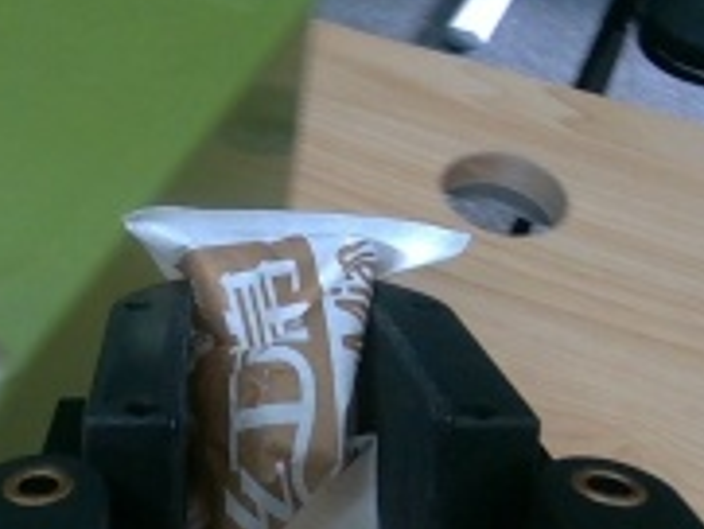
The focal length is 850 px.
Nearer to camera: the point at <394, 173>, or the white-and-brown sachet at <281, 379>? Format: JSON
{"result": "white-and-brown sachet at <281, 379>"}

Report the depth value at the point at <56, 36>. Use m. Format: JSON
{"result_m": 0.181}

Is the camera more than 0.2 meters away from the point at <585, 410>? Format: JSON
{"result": true}

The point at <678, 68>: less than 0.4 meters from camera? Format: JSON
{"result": false}

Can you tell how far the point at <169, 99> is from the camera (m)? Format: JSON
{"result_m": 0.168}

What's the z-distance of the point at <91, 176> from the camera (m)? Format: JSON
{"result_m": 0.149}

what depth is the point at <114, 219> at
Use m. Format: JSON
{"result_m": 0.140}

